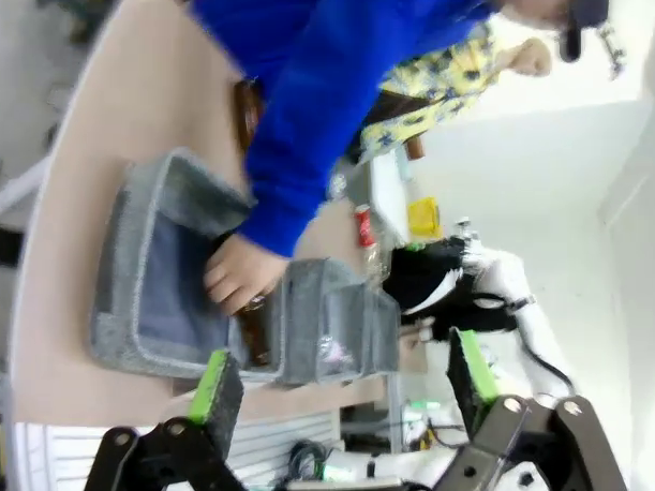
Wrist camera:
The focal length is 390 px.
The camera is separated from the spot at <567, 147> by 2.25 m.
The estimated depth of the spot at <159, 109> from the camera is 0.46 m.
The direct distance between the spot at <649, 336> and the spot at <531, 209> works out to 1.55 m.
From the viewpoint of this photo, the spot at <531, 209> is 3.15 m away.
The estimated distance from the spot at <590, 157> to the spot at <345, 5> is 2.69 m.
Of the spot at <223, 78> and the spot at <649, 336>, the camera is closer to the spot at <223, 78>.
